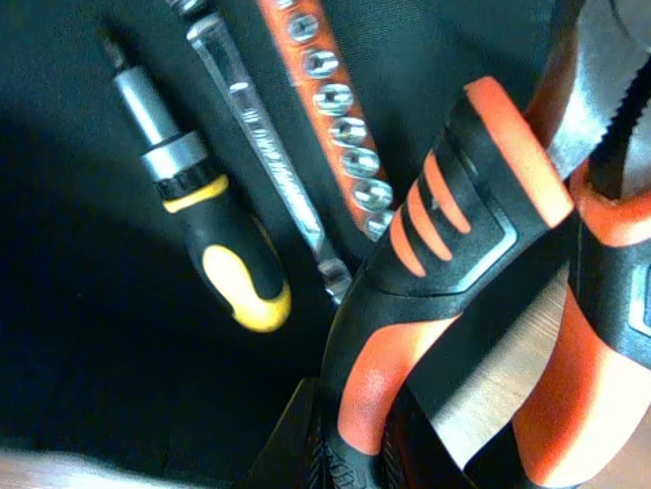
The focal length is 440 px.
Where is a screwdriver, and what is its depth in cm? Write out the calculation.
Position in the image: (235, 258)
Endpoints: (163, 197), (216, 164)
Size in pixels = sqrt((216 - 163)**2 + (197 - 164)**2) = 62 px
Physical size ~ 2.2 cm
Distance = focal length * physical size / size in pixels = 440 * 2.2 / 62 = 15.6 cm
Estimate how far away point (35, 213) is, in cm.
16.8
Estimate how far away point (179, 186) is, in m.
0.16
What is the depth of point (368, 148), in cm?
17.5
